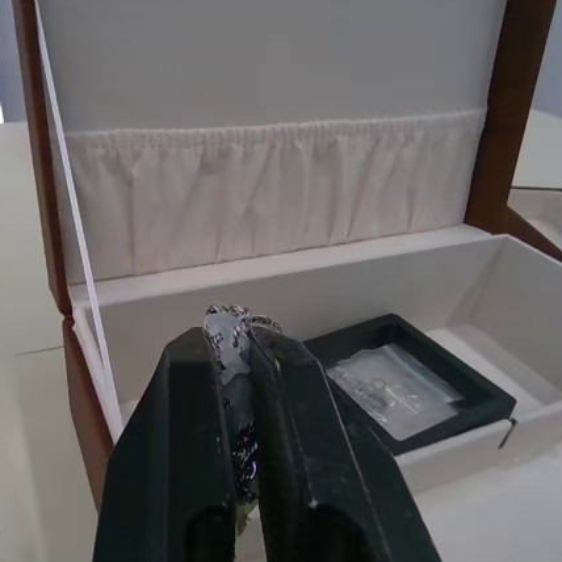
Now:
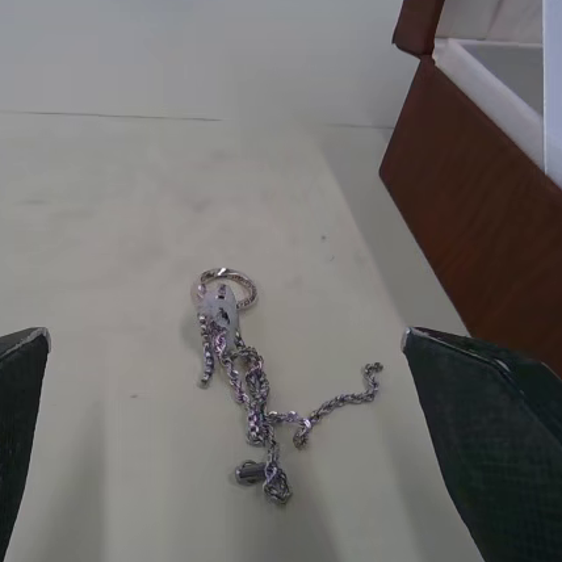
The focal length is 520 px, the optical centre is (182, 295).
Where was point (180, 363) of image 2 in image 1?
out of view
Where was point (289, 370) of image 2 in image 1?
out of view
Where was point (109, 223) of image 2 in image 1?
out of view
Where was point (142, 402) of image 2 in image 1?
out of view
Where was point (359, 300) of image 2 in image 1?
out of view
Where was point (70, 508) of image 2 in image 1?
out of view
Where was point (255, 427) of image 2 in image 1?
out of view
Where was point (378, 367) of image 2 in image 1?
out of view
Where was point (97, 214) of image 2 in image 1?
out of view
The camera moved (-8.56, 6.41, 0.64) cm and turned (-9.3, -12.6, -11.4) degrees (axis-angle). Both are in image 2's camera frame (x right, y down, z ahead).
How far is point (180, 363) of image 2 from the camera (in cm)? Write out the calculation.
Match in image 1: out of view, so can't triangulate
Depth by eye ≈ 15.3 cm
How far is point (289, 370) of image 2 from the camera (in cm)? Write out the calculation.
Match in image 1: out of view, so can't triangulate
Depth by eye ≈ 15.3 cm
